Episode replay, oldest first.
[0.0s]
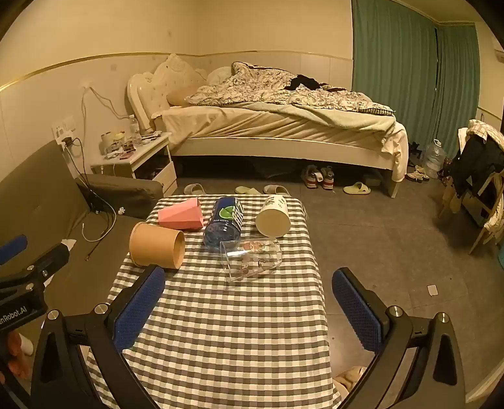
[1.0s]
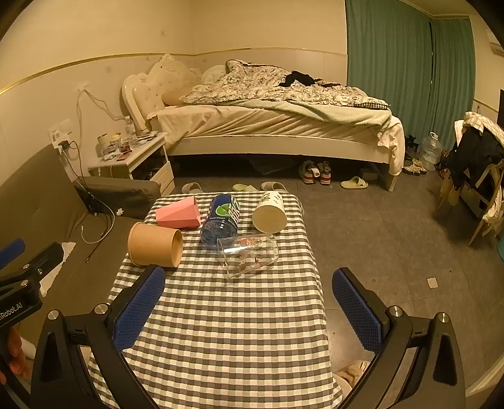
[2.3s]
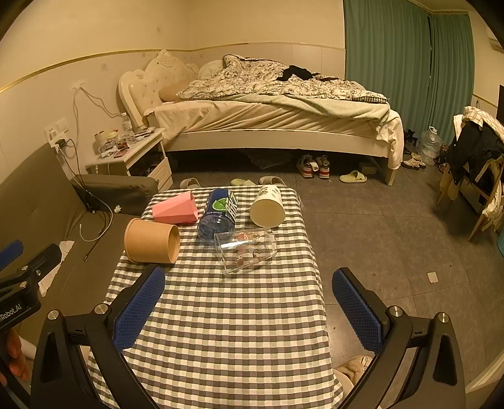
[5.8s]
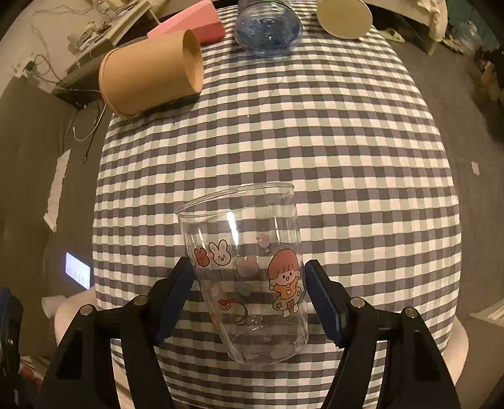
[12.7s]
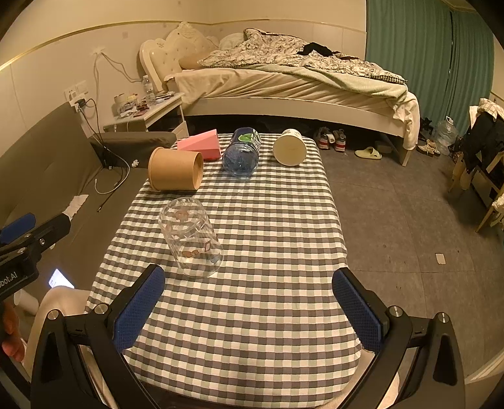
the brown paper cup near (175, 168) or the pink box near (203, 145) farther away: pink box
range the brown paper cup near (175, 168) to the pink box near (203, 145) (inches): 5
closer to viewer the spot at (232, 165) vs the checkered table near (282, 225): checkered table near (282, 225)
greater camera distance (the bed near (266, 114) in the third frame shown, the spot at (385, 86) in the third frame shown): spot at (385, 86) in the third frame shown
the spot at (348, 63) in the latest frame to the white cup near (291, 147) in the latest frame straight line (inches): 53
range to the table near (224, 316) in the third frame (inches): 11
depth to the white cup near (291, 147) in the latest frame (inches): 16
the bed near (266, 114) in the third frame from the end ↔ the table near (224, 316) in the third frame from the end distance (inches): 49
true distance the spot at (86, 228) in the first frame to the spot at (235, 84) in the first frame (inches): 59
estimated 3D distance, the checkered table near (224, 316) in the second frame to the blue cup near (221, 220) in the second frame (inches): 7
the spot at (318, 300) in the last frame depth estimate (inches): 9
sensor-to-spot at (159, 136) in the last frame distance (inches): 30
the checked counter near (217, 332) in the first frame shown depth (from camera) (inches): 10
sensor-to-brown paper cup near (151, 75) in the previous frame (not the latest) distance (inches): 5
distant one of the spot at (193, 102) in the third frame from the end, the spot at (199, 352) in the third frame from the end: spot at (193, 102) in the third frame from the end
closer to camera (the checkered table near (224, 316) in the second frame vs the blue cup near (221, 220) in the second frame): checkered table
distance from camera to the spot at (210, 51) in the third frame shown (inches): 83
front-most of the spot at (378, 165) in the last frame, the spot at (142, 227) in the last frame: spot at (142, 227) in the last frame
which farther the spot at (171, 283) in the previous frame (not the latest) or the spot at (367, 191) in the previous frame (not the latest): spot at (367, 191) in the previous frame (not the latest)
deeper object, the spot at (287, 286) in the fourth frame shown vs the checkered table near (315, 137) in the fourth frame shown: checkered table near (315, 137) in the fourth frame shown
